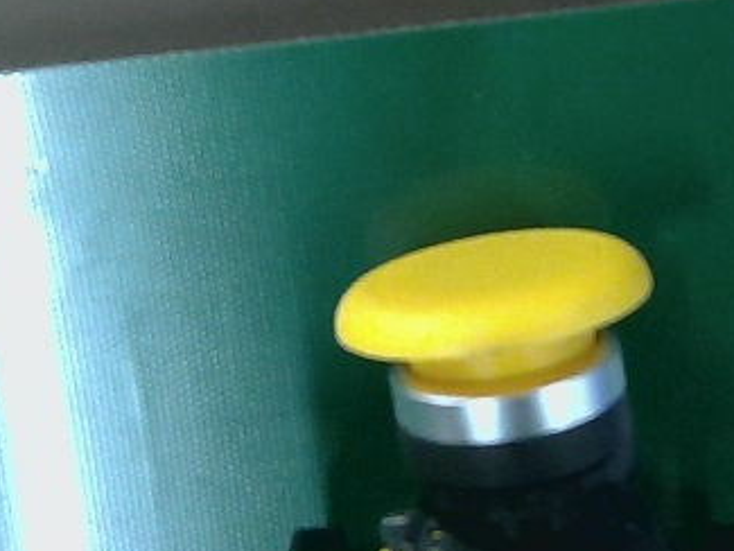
What's the range from the camera to the point at (102, 466)? [inches]
=> 6.5 in
What's the range from the camera to the point at (161, 385)? [inches]
=> 6.4 in
What's the range from the camera to the point at (597, 497)? [inches]
=> 5.2 in
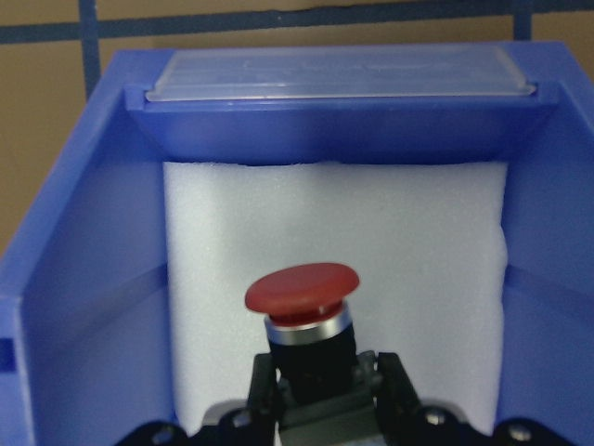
What's the range from the camera to the point at (81, 251)? [inches]
=> 5.8 in
What's the range from the camera to the point at (24, 293)? [inches]
=> 4.7 in
What's the range from the camera to the point at (282, 107)? [inches]
=> 7.0 in
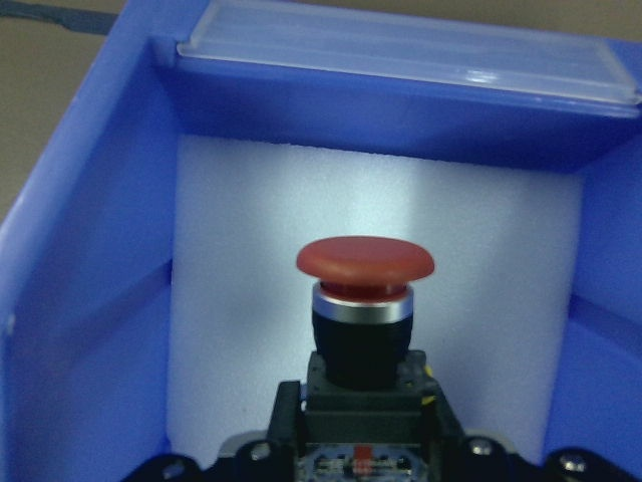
What's the range from the camera to the point at (20, 328)? [inches]
=> 3.8 in
What's the range from the camera to the point at (555, 134)? [inches]
=> 7.0 in
What's the range from the camera to the point at (159, 103)? [inches]
=> 6.5 in
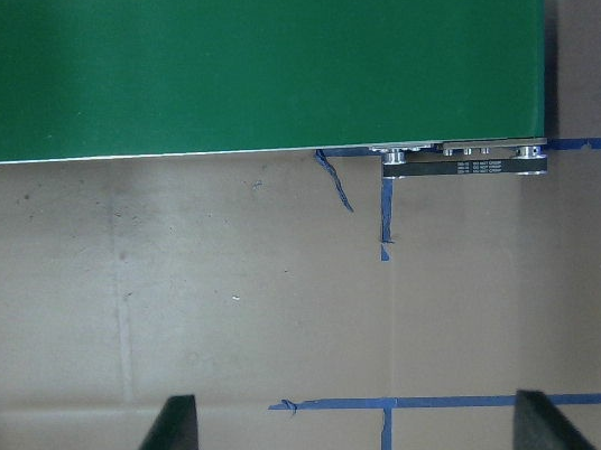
What's the range from the camera to the point at (460, 134)? [inches]
=> 15.4 in
What's the range from the camera to the point at (369, 185)? [inches]
=> 18.5 in
What's the range from the camera to the point at (123, 17)? [inches]
=> 15.6 in
